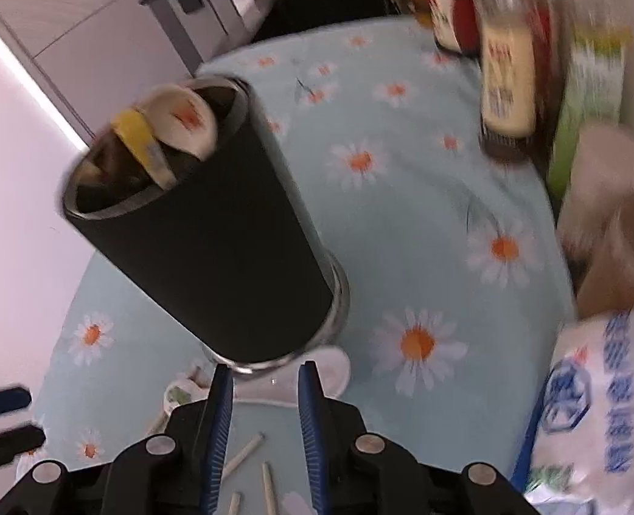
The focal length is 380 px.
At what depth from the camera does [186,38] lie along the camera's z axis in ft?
3.46

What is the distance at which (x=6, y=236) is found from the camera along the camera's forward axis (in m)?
1.09

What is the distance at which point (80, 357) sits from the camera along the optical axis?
296 mm

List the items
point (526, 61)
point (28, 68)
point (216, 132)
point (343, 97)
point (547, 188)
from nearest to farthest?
point (216, 132) → point (526, 61) → point (547, 188) → point (343, 97) → point (28, 68)

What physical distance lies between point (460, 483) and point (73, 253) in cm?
177.2

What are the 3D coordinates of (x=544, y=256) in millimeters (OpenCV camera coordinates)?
(168, -3, 237)

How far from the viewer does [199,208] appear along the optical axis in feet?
0.44

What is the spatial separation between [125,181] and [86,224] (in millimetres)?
64

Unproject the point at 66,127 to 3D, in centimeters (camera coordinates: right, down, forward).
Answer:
(-110.5, -62.1, 133.9)

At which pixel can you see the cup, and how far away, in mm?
(206, 239), 145 mm

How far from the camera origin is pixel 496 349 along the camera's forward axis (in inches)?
8.38

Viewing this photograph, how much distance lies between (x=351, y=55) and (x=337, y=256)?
1.170ft

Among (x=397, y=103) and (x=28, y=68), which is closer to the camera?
(x=397, y=103)

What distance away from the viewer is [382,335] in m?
0.24

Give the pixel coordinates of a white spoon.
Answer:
(322,374)

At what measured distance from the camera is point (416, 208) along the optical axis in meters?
0.29

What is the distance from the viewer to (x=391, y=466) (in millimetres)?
70

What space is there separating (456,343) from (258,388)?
135 mm

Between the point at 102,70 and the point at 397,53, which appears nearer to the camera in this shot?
the point at 397,53
